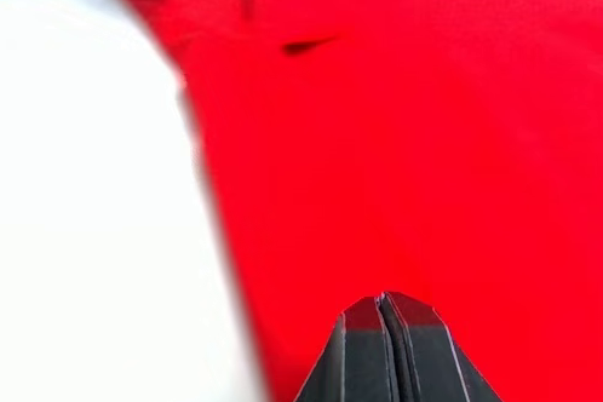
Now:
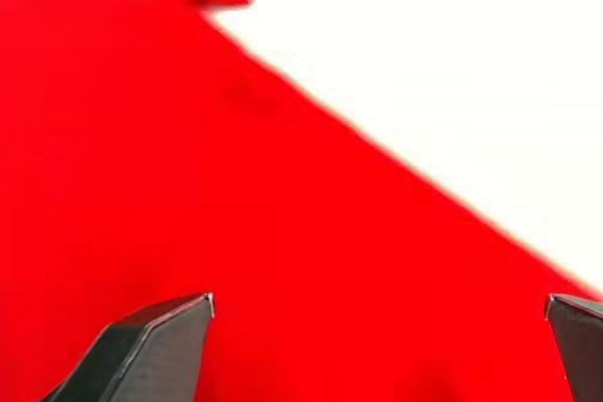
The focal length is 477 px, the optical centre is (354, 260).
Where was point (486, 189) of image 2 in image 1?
out of view
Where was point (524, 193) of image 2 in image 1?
out of view
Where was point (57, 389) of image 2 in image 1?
on the gripper
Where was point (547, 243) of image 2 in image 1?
out of view
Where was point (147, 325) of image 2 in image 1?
on the gripper
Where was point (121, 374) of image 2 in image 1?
on the gripper
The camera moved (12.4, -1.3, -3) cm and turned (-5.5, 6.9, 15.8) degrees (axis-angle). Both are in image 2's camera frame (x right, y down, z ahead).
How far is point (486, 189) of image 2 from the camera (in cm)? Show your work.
Same point in image 1: out of view, so can't triangulate
Depth ~ 20.4 cm
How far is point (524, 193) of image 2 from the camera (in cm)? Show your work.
Same point in image 1: out of view, so can't triangulate
Depth ~ 20.4 cm
